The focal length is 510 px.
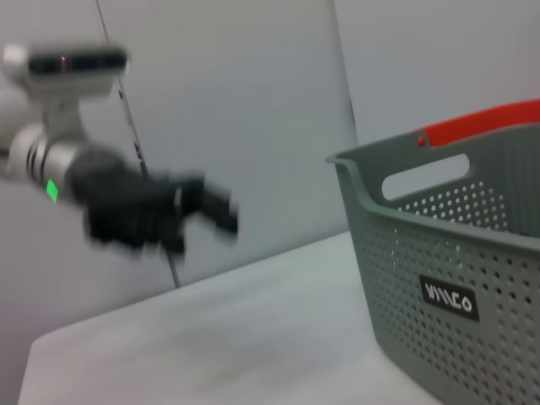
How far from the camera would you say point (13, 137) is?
1.557 feet

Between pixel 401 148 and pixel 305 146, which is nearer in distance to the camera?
pixel 401 148

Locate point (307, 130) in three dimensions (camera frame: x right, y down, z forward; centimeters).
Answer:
(5.6, -12.9, 88.2)

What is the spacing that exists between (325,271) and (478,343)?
41.9cm

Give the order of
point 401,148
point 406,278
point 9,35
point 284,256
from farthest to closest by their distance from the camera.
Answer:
1. point 284,256
2. point 9,35
3. point 401,148
4. point 406,278

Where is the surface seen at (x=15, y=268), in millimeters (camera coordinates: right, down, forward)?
(-390, 96, 775)

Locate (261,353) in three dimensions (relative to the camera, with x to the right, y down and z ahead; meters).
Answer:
(-0.014, 0.163, 0.558)

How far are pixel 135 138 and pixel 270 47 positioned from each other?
0.26 metres

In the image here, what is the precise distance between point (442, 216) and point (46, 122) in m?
0.41

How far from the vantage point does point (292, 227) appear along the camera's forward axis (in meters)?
0.90

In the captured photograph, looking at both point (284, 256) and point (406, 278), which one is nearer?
point (406, 278)

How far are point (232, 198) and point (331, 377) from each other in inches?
17.08

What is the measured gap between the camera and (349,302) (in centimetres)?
62.9

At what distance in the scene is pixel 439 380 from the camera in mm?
397

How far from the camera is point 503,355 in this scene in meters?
0.32

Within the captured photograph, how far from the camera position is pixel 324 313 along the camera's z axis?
0.62 meters

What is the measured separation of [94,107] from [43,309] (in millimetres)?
320

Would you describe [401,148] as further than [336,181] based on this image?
No

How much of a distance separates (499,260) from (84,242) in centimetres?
66.1

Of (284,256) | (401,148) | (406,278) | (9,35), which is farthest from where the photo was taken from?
(284,256)

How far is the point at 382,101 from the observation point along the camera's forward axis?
819mm

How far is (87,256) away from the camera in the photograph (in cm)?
80.6

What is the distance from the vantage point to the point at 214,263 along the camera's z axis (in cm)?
87.0
